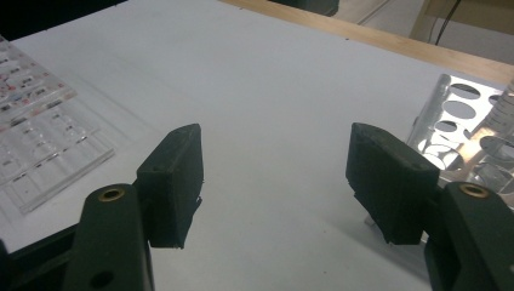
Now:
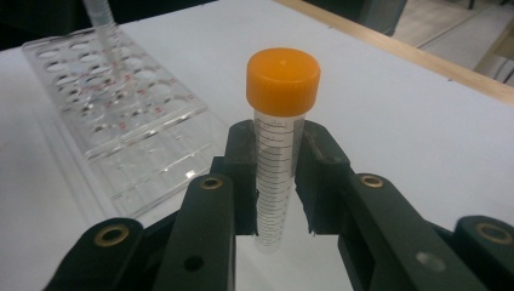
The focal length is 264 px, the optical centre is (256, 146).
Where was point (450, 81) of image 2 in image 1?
[347, 40]
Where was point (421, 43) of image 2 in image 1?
[364, 16]
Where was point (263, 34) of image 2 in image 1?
[174, 24]
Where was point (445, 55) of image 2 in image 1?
[389, 23]
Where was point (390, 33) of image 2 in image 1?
[333, 12]
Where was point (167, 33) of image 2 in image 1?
[77, 37]
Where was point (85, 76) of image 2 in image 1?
out of view
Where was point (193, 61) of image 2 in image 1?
[102, 59]
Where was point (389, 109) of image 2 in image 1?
[287, 73]
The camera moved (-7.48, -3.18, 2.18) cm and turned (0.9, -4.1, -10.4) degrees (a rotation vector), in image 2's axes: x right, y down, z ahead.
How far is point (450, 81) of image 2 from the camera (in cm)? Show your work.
Match in image 1: (347, 40)
Lens distortion: small
With the camera's turn undone = (347, 40) rotated by (-0.9, 4.1, 10.4) degrees = (386, 62)
Shift in x = 386 - 450 = -64 px
Pixels from centre = 386 - 256 = 130 px
Depth = (focal length * move right - pixels from centre * move ahead) / shift = (264 * (-7.48) - 130 * 2.18) / (-64) = (-1974.72 - 283.4) / (-64) = -2258.12 / (-64) = 35.3 cm
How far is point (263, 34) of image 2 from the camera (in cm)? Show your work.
Match in image 1: (174, 24)
Lens distortion: small
With the camera's turn undone = (174, 24) rotated by (-0.9, 4.1, 10.4) degrees = (217, 20)
Shift in x = 217 - 263 = -46 px
Pixels from centre = 217 - 256 = -39 px
Depth = (focal length * move right - pixels from centre * move ahead) / shift = (264 * (-7.48) - (-39) * 2.18) / (-46) = (-1974.72 - (-85.02)) / (-46) = -1889.7 / (-46) = 41.1 cm
